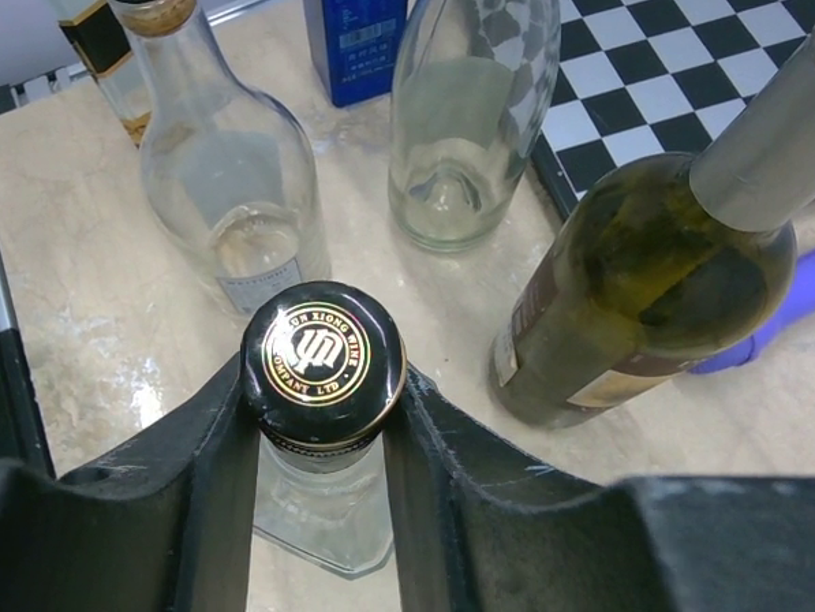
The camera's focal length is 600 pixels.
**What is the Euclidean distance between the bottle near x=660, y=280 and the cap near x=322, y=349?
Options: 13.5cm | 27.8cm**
13.5cm

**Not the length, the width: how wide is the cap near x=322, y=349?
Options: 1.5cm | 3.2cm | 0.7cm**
3.2cm

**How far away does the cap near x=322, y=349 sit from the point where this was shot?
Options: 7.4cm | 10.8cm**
10.8cm

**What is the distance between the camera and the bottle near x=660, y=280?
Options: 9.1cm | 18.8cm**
18.8cm

